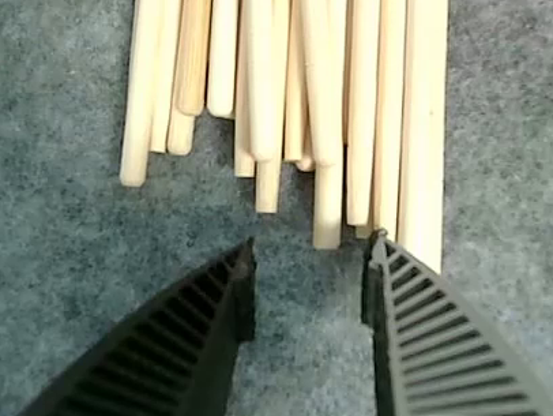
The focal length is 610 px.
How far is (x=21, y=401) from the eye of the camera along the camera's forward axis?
0.144m

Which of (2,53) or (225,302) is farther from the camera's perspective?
(2,53)

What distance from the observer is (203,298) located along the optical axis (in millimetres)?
114

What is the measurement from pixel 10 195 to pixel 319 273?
0.074 m

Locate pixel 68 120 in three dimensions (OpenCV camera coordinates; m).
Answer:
(-0.049, -0.020, 0.144)

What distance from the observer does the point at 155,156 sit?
0.462ft

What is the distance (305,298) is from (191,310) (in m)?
0.033

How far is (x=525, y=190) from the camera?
12.9cm

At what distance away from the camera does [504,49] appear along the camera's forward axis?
0.130m

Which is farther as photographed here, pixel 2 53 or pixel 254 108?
pixel 2 53

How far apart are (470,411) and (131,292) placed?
0.270ft

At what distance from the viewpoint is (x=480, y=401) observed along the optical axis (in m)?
0.085

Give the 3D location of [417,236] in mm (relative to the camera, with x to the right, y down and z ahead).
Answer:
(29, 6, 127)

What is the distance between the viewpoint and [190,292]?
11.7 cm

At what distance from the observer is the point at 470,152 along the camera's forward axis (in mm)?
131

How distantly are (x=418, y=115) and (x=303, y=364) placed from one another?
5.9 centimetres

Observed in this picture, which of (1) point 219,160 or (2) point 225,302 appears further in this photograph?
(1) point 219,160
